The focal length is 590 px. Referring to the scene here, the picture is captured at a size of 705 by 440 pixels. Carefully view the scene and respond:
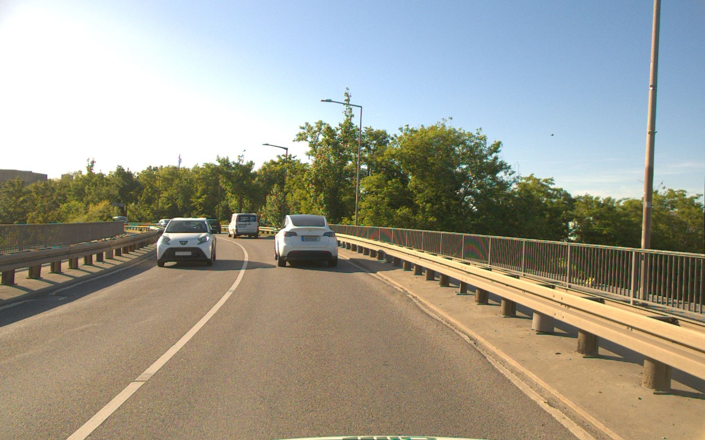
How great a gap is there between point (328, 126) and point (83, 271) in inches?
1495

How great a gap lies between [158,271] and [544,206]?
34.9 meters

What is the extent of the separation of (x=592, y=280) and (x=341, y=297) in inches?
255

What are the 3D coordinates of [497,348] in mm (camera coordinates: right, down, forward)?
(1642, 1477, 6973)

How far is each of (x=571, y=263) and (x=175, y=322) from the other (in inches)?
334

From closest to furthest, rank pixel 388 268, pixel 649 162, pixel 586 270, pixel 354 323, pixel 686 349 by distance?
pixel 686 349
pixel 354 323
pixel 649 162
pixel 586 270
pixel 388 268

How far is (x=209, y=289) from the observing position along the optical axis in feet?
41.8

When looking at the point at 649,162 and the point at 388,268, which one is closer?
the point at 649,162

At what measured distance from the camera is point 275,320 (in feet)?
29.4

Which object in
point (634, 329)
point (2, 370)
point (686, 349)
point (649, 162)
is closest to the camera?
point (686, 349)

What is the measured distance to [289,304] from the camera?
35.1ft

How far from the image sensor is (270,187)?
78.9 m

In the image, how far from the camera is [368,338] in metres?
7.69

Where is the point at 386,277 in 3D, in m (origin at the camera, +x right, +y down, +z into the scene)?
(0.76, 1.53, 15.70)

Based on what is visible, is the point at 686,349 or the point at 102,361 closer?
the point at 686,349

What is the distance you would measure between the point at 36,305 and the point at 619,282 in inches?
422

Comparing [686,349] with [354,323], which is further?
[354,323]

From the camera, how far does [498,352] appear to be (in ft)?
22.5

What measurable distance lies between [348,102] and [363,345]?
4098 centimetres

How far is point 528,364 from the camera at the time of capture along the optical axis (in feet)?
20.7

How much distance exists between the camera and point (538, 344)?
7.01 meters

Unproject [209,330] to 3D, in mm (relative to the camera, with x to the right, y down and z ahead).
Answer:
(-2032, 1485, 8094)

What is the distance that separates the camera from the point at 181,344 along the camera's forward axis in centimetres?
723
